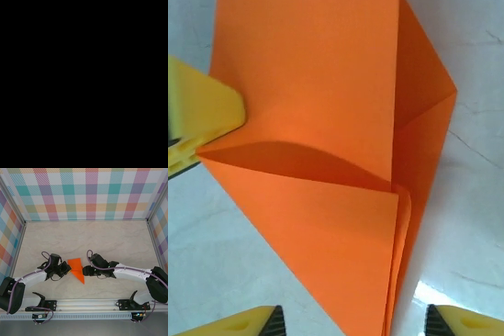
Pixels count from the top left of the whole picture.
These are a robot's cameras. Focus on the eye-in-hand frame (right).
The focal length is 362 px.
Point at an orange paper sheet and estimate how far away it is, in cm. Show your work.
Position in the image: (327, 149)
Endpoints: (204, 145), (435, 172)
Size in the image = √((435 − 204)² + (172 − 145)²) = 233 px
True size ≈ 10.6 cm
Depth = focal length × true size ÷ size in the image = 362 × 10.6 ÷ 233 = 16.5 cm
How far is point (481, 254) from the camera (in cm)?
15.3
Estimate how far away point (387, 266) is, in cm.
15.5
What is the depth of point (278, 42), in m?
0.16
